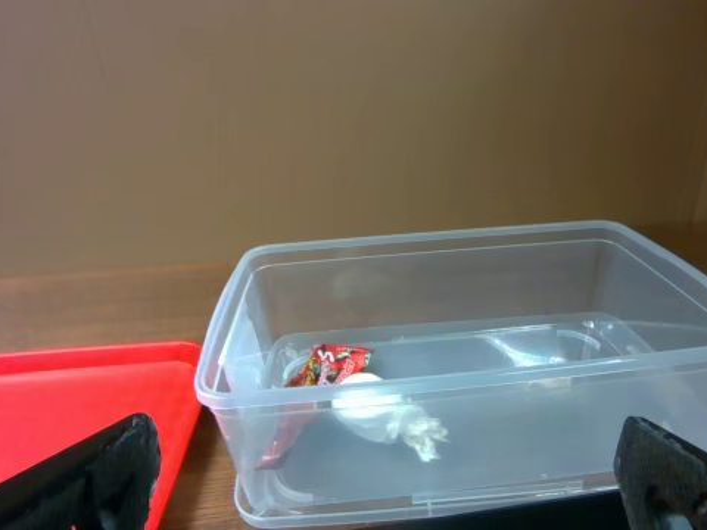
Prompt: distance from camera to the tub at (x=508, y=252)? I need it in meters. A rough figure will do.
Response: 0.39 meters.

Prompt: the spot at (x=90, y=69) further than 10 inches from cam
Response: Yep.

